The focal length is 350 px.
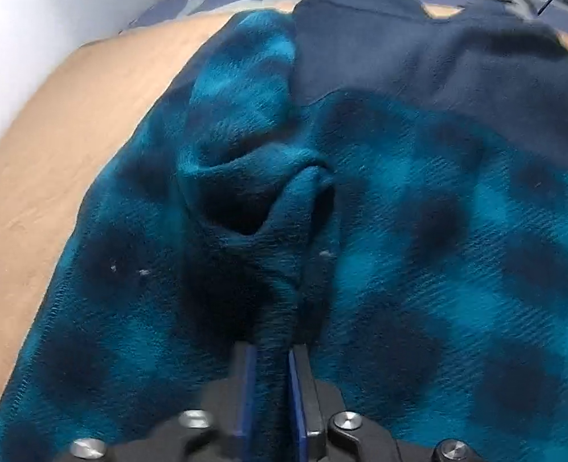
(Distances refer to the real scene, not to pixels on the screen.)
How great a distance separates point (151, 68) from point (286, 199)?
10.85 inches

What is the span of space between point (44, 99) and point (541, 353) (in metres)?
0.552

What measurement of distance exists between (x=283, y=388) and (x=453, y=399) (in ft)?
0.198

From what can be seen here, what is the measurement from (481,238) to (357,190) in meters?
0.058

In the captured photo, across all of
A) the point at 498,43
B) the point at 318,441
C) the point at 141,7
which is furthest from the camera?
the point at 141,7

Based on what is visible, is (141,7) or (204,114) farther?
(141,7)

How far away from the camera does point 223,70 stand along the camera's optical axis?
0.189 meters

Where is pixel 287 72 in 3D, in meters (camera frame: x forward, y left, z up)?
(0.196, -0.003, 0.095)

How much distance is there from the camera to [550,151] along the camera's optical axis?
13.9 cm

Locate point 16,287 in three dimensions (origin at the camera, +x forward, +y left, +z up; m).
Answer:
(0.198, 0.193, -0.037)

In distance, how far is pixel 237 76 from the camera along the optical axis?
0.606 feet

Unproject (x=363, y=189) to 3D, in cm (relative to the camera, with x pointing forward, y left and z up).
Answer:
(15.1, -3.5, 1.8)

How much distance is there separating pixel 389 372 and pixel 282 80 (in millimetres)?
158

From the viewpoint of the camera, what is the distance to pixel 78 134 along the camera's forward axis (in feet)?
0.925

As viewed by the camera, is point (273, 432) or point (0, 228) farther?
point (0, 228)

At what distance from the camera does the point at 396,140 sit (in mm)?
161

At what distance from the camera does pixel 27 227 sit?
0.228 m

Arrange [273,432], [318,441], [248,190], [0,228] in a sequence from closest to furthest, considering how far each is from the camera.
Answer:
[318,441] → [273,432] → [248,190] → [0,228]

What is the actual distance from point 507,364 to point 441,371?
0.026 metres

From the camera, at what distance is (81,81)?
1.182 ft

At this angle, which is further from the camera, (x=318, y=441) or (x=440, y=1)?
(x=440, y=1)

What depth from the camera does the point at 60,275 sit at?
0.152 metres

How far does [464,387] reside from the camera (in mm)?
101
